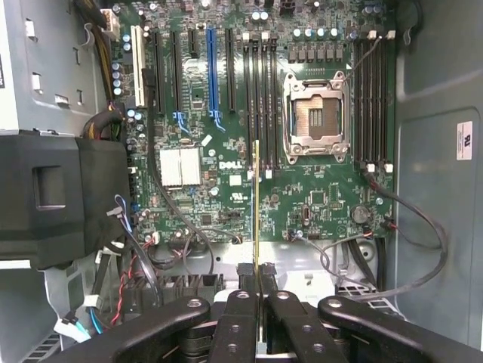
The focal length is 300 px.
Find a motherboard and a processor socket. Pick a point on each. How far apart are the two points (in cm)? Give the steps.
Motherboard: at (290, 76), depth ≈ 33.8 cm
Processor socket: at (315, 128), depth ≈ 34.2 cm
Offset across the image ≈ 6.6 cm
Depth offset = 34.2 − 33.8 = 0.4 cm
Total distance = √(offset across the image² + depth offset²) = √(6.6² + 0.4²) = 6.6 cm
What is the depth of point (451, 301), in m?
0.263
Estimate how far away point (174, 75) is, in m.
0.338
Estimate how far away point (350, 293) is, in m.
0.356
